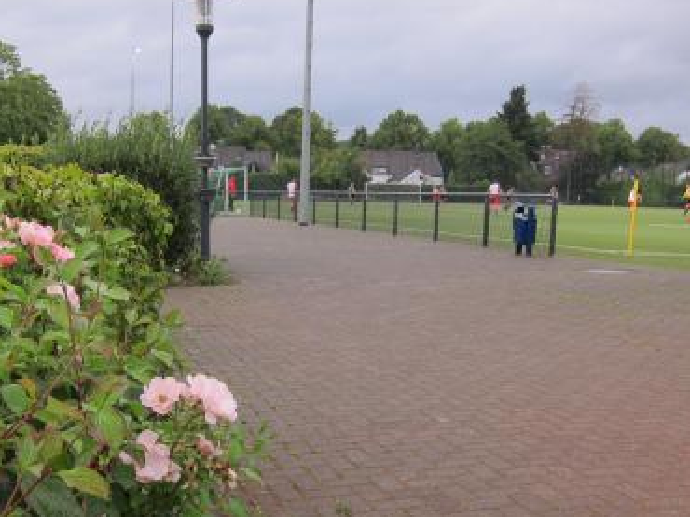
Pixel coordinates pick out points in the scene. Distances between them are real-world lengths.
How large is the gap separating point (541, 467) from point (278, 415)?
5.91 ft

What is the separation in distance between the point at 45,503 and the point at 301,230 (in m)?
28.4

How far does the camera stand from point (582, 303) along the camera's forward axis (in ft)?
39.9

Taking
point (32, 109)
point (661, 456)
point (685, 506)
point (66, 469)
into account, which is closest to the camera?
point (66, 469)

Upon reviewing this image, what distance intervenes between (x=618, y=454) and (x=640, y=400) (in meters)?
1.47

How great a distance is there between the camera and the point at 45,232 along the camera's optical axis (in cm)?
229

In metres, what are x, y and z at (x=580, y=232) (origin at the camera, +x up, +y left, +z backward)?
(0.80, -7.40, -30.69)

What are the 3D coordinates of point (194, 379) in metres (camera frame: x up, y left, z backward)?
(-0.26, 0.32, -1.99)

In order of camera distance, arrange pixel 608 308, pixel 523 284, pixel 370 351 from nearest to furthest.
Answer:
1. pixel 370 351
2. pixel 608 308
3. pixel 523 284

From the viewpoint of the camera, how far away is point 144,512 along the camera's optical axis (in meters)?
2.09

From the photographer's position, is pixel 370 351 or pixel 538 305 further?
pixel 538 305

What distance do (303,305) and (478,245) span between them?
11.3m

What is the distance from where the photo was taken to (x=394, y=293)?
43.1ft

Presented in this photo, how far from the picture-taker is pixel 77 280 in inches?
95.8

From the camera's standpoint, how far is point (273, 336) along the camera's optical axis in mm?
9342

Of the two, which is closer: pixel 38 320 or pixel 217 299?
pixel 38 320

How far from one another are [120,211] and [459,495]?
15.8ft

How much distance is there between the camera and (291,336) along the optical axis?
9354 mm

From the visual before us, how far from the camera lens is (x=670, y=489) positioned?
4.74 metres

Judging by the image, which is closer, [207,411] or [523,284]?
[207,411]

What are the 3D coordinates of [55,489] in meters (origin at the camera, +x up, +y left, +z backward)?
(-0.36, 0.45, -1.42)

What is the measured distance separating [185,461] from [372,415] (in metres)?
4.15

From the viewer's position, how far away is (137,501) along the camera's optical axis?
2031 millimetres
